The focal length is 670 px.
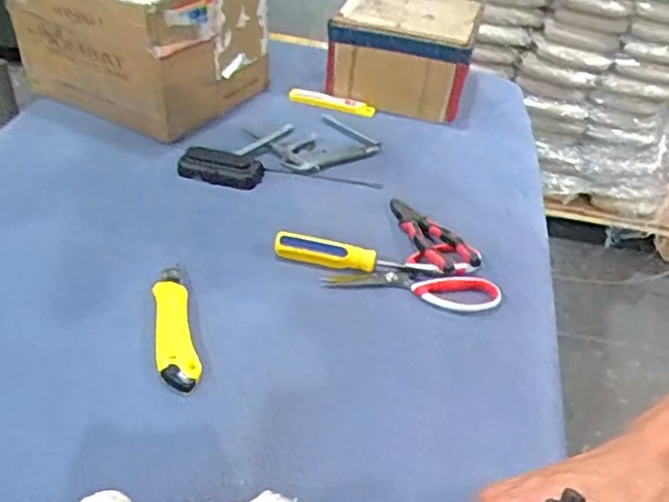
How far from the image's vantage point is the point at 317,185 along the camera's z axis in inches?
35.47

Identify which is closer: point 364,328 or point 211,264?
point 364,328

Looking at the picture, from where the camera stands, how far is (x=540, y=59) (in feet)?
5.830

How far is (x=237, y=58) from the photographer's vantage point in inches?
38.68

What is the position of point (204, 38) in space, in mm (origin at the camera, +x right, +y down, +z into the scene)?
(-184, -301, 952)

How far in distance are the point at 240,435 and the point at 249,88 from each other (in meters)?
0.629

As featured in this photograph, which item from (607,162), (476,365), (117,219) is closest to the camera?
(476,365)

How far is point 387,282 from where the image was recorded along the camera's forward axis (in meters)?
0.748

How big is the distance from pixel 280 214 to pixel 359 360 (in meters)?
0.261

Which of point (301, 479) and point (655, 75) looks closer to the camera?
point (301, 479)

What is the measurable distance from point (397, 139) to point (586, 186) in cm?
126.9

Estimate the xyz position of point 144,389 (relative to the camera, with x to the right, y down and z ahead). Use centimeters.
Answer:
(-17.6, 12.8, 62.0)

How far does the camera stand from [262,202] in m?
0.864

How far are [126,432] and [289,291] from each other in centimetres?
22.7

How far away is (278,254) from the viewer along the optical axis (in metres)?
0.779

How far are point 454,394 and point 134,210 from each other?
0.475m

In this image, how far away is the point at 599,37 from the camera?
1735mm

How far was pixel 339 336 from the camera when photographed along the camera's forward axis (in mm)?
677

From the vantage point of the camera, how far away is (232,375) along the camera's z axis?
630mm

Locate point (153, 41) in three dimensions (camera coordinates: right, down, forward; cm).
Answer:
(-23.4, -27.1, 86.7)

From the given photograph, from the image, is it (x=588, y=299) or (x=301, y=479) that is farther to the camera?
(x=588, y=299)

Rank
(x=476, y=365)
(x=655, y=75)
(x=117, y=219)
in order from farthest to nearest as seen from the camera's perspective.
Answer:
(x=655, y=75)
(x=117, y=219)
(x=476, y=365)

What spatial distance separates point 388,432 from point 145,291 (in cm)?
30.0
